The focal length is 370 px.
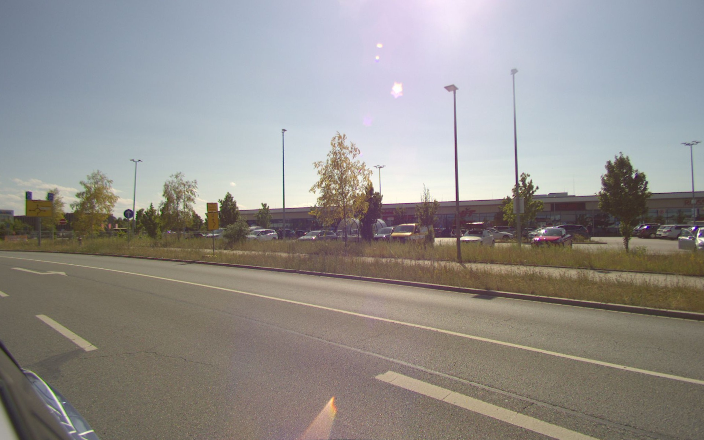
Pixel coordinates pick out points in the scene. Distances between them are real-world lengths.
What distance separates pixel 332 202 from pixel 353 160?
10.1ft

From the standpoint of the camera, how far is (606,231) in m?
59.7

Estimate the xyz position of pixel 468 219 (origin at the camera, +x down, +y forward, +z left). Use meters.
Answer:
(0.04, 69.18, -23.07)

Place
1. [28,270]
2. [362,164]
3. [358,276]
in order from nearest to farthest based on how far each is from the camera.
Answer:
[358,276] → [28,270] → [362,164]

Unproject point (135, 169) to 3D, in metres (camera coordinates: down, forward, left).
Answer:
(-6.11, 46.29, 26.68)

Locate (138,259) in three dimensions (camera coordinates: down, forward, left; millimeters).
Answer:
(2147, 20102, 11432)

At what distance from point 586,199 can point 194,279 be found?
64327mm

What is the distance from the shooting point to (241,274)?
502 inches

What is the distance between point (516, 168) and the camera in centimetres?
2130

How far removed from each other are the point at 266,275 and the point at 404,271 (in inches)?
184

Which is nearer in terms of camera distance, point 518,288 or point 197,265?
point 518,288

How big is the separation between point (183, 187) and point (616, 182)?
31.2 metres

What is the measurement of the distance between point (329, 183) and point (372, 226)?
7.02 meters

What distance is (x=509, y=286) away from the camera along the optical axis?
28.5ft

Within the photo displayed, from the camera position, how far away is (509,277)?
29.8ft

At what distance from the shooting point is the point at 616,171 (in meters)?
17.6

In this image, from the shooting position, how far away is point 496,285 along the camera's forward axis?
9321mm

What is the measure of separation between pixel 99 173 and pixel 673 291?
48511 millimetres

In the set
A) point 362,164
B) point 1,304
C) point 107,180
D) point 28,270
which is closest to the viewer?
point 1,304

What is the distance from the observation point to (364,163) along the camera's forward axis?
22190 mm

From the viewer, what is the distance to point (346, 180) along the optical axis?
2159cm

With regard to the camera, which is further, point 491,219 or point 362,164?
point 491,219

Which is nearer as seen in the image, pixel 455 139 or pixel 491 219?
pixel 455 139
